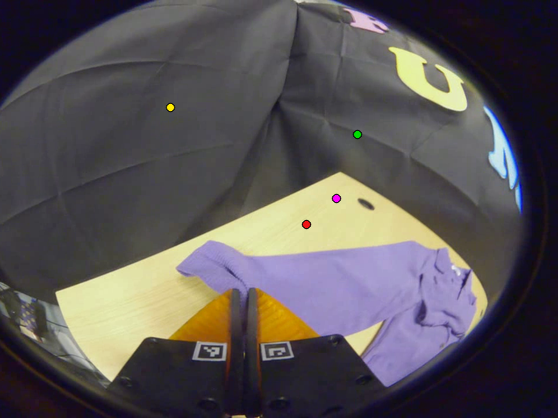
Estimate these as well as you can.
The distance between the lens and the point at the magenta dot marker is 46.6 cm.
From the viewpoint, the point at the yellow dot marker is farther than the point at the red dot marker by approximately 7.2 cm.
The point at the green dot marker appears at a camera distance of 61.3 cm.
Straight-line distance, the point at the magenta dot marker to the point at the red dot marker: 17.6 cm.
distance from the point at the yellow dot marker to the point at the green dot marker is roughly 65.0 cm
